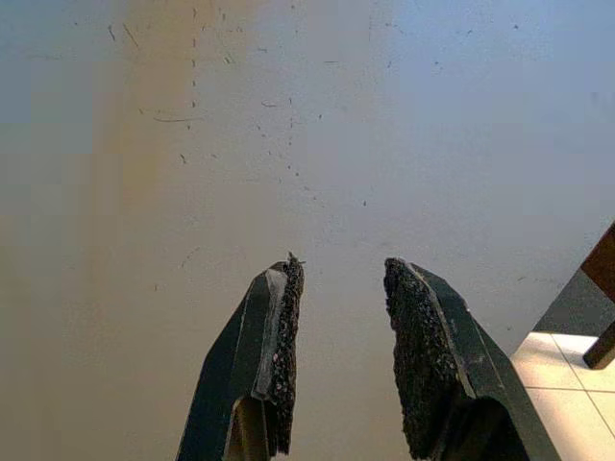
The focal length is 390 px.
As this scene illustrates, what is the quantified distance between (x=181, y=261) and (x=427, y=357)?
0.715 ft

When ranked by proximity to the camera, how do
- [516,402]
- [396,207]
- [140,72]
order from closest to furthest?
[516,402]
[140,72]
[396,207]

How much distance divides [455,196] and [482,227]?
0.033 metres

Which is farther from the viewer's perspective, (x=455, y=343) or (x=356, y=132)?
(x=356, y=132)

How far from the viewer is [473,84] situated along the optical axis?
0.724 feet

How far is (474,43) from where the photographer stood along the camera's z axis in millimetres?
210

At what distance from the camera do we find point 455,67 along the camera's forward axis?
21.6 cm

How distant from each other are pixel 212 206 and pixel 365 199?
0.099 meters

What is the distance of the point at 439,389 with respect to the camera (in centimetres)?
7.0

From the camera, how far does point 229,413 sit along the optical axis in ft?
0.212

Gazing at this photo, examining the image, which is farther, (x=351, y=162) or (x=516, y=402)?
(x=351, y=162)

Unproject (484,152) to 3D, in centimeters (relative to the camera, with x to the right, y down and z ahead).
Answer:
(11.0, -4.6, 24.1)

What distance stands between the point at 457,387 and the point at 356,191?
0.192 metres

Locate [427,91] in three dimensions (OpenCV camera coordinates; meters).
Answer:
(0.068, -0.077, 0.222)

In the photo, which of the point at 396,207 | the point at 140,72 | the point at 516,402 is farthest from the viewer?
the point at 396,207

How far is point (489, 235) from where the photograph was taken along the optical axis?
0.272 meters

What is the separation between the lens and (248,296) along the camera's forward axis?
91mm

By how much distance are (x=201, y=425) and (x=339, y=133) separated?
0.635ft

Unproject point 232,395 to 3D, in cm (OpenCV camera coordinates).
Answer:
(-1.3, 2.9, 6.8)

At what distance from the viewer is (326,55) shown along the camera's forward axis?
210mm

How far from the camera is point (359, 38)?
0.207 meters

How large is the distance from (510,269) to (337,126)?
17.2 cm

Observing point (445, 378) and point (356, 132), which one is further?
point (356, 132)
